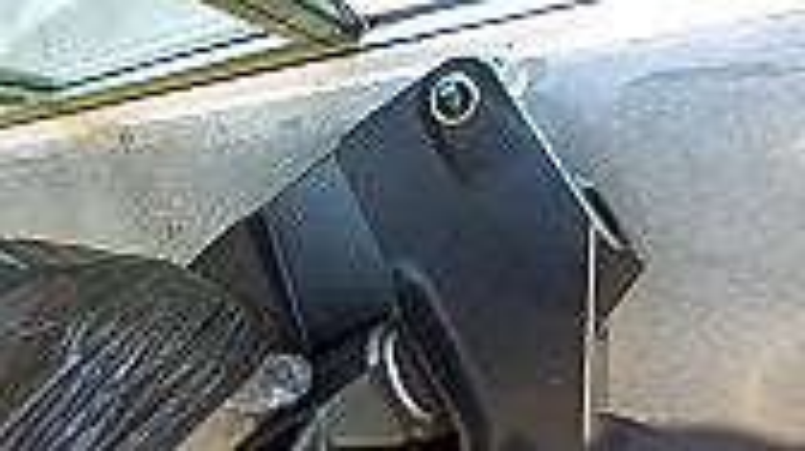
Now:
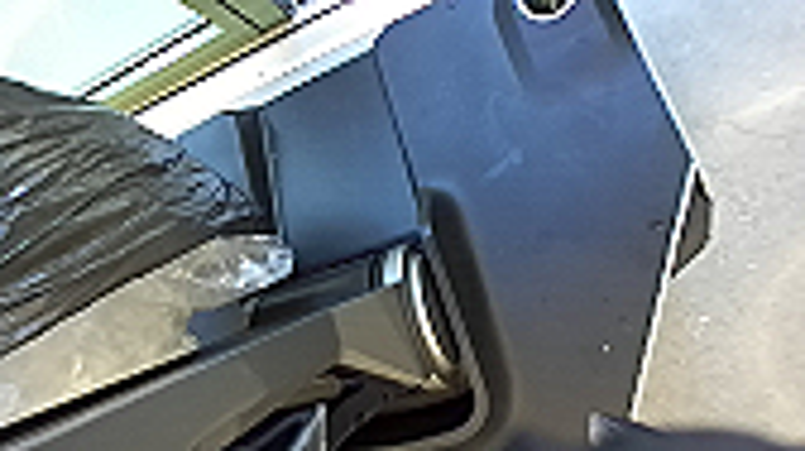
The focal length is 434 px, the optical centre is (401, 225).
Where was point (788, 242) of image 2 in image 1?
[767, 305]
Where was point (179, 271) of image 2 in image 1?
[231, 398]
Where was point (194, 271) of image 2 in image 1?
[241, 394]
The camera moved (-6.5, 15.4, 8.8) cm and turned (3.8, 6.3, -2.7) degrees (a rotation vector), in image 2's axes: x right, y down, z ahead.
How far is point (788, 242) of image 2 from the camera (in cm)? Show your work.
In image 1: (767, 305)
Lens distortion: small
Corrected for the turn = (767, 305) rotated by (-3.8, -6.3, 2.7) degrees = (692, 343)
Parallax in y = 343 - 242 = 101 px
Pixels from centre = 343 - 225 = 118 px
Depth = (focal length * move down - pixels from centre * move ahead) / parallax = (434 * 15.4 - 118 * 8.8) / 101 = (6683.6 - 1038.4) / 101 = 5645.2 / 101 = 55.9 cm
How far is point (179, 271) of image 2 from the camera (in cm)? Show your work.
In image 1: (231, 398)
Lens distortion: small
Corrected for the turn = (231, 398) rotated by (-3.8, -6.3, 2.7) degrees = (157, 433)
Parallax in y = 433 - 271 = 162 px
Pixels from centre = 433 - 225 = 208 px
Depth = (focal length * move down - pixels from centre * move ahead) / parallax = (434 * 15.4 - 208 * 8.8) / 162 = (6683.6 - 1830.4) / 162 = 4853.2 / 162 = 30.0 cm
